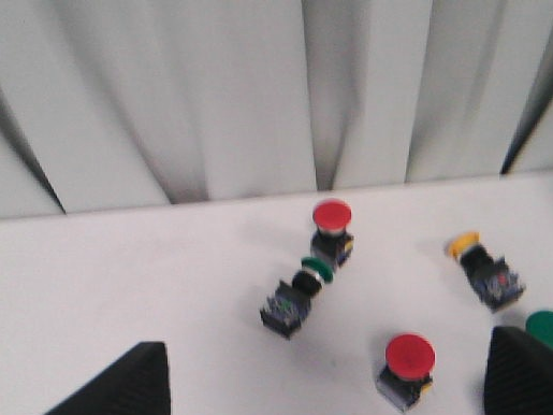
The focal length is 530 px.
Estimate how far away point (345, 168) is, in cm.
59.9
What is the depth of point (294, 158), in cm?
57.6
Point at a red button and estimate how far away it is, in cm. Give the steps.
Position in the image: (410, 357)
Edge pixels: (386, 356), (434, 356)
Size in the image = 434 - 386 = 48 px
Real size ≈ 3.8 cm
Depth = focal length * real size / size in the image = 530 * 3.8 / 48 = 42.0 cm
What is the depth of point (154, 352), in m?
0.101
